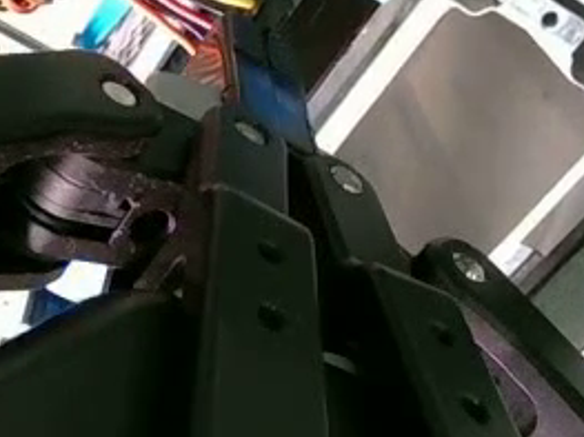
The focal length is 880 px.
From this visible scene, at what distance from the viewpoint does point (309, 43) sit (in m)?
0.171

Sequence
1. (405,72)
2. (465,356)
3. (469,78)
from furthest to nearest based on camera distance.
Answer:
1. (405,72)
2. (469,78)
3. (465,356)

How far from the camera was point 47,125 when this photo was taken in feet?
0.321

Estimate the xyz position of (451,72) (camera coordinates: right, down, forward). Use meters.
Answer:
(0.051, -0.047, 0.285)

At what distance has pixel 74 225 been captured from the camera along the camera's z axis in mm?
110

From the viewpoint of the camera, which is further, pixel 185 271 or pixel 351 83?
pixel 351 83

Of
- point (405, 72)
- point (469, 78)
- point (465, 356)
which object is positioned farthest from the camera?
point (405, 72)

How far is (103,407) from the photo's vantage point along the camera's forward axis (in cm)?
7.6

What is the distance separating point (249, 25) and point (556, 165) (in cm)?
7.2

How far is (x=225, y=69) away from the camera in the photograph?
14.2 centimetres

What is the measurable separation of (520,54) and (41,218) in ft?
0.571

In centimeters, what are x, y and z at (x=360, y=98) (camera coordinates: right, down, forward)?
(1.4, -2.4, 17.8)

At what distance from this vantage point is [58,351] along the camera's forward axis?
78mm

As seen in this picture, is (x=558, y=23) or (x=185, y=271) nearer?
(x=185, y=271)

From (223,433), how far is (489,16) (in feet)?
0.757

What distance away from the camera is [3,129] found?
0.092 meters

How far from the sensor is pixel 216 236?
0.093 metres

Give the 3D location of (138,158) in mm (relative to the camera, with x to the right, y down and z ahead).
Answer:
(-20, -8, 113)

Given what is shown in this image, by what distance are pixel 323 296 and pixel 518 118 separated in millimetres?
135

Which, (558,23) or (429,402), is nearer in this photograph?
(429,402)

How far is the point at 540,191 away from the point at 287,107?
0.217 ft

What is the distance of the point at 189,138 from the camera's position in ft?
0.397
